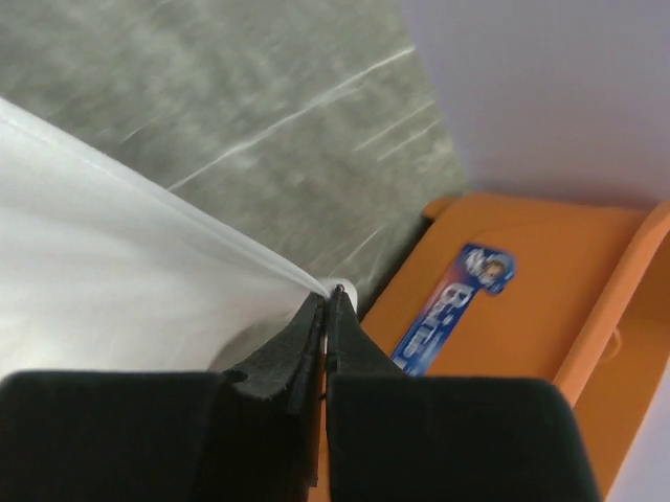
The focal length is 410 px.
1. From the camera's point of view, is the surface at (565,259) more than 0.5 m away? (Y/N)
N
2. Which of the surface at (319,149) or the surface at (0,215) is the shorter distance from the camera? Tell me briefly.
Looks like the surface at (0,215).
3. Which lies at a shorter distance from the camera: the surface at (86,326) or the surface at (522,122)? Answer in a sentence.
The surface at (86,326) is closer to the camera.
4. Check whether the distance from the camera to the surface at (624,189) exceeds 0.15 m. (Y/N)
Y
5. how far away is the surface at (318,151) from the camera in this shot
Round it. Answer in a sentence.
The depth is 0.27 m.
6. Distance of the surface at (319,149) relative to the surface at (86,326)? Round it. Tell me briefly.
About 0.16 m apart.
